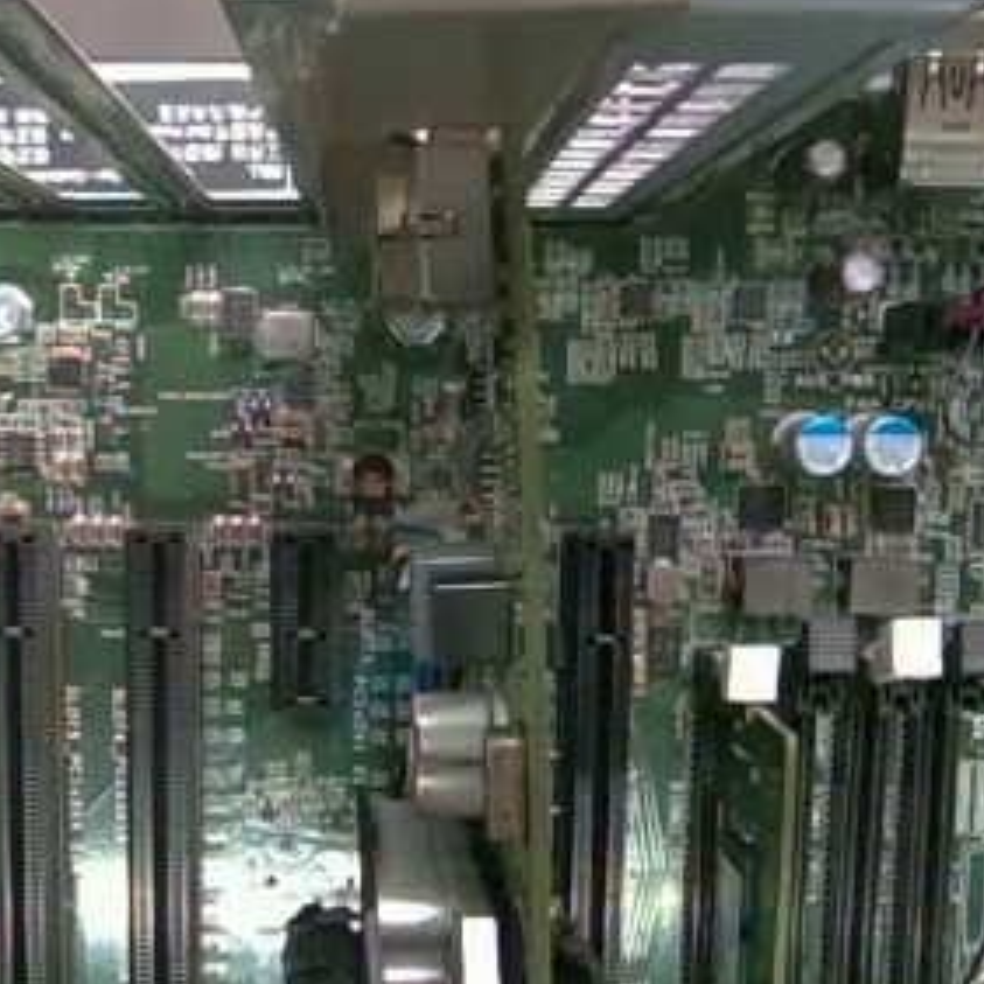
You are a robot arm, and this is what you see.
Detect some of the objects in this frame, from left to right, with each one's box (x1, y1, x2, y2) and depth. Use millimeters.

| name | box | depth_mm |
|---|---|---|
| black RAM slot | [270, 529, 340, 711] | 192 |
| blue silver capacitor | [774, 410, 854, 480] | 187 |
| blue silver capacitor | [851, 413, 928, 480] | 186 |

